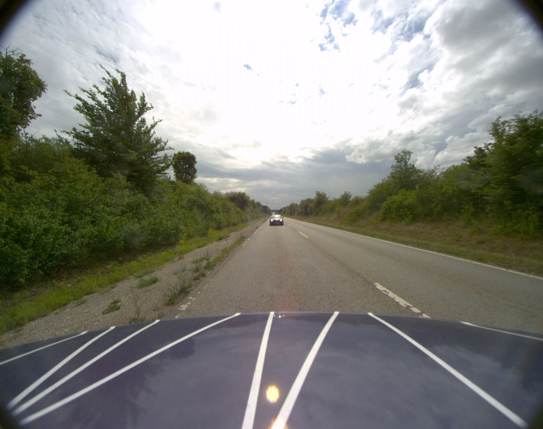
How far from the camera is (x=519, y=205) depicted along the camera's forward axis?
8.32 meters

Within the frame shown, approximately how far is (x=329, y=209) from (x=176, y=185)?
32189 millimetres

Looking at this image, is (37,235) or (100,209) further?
(100,209)

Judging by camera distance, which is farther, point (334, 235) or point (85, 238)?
point (334, 235)

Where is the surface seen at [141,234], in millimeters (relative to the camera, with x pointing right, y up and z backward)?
(-5216, -724, -7605)

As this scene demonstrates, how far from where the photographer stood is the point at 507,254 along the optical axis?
23.9 feet

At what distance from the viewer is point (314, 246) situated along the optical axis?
9.35 m

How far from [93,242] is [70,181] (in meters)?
2.82

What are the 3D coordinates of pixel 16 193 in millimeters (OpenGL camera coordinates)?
(-6954, 625, -5181)

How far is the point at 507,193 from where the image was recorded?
8669mm

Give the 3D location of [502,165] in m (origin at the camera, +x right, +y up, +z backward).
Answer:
(10.78, 2.40, -8.95)

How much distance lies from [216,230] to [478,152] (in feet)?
64.8

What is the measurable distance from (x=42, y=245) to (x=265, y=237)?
1004cm

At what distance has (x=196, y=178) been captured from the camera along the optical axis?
25053mm

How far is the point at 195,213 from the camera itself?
14.4 m

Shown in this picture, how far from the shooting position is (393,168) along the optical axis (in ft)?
67.0

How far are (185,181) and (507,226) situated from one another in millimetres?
24765

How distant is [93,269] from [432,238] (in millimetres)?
15434

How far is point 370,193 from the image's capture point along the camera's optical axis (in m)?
24.5

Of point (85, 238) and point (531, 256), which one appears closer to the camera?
point (85, 238)

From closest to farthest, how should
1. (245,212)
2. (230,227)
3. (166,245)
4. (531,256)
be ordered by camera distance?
(531,256), (166,245), (230,227), (245,212)

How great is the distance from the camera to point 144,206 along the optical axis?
969 centimetres

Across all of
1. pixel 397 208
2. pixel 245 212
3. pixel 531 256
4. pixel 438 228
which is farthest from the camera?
pixel 245 212
